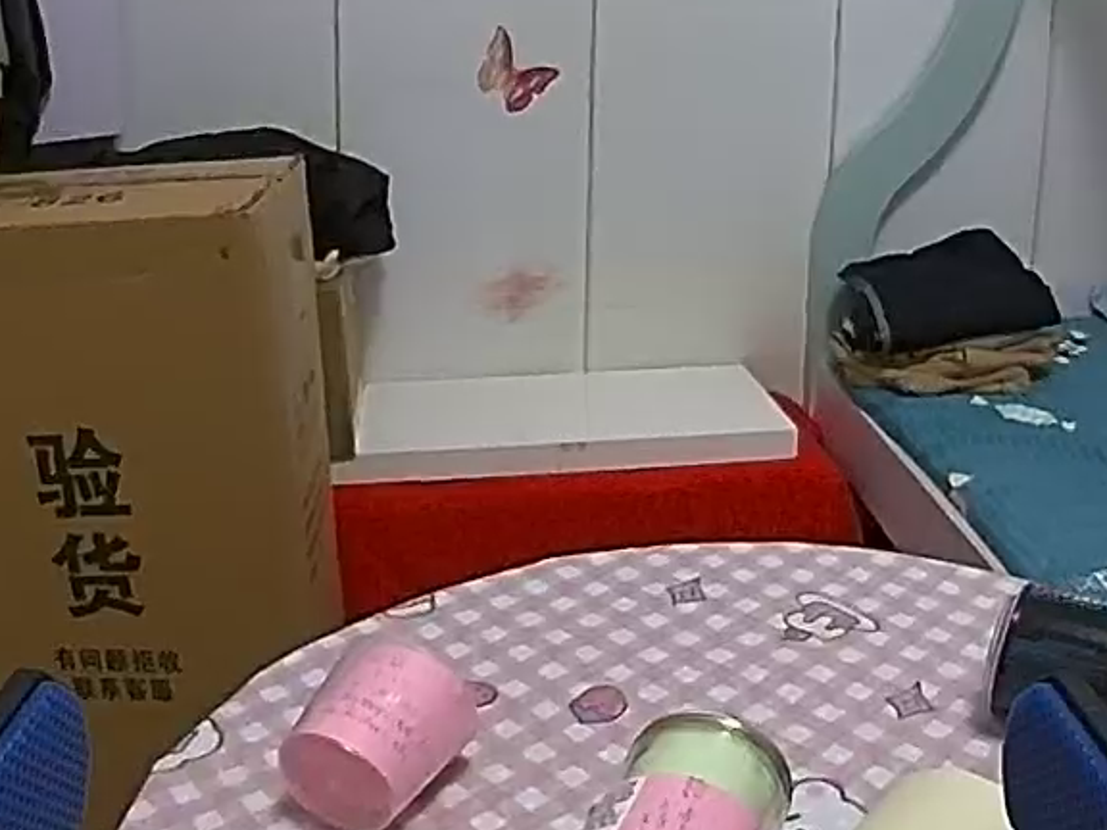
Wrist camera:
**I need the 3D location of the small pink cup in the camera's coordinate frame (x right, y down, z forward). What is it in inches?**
(-2.6, 5.9, 18.5)

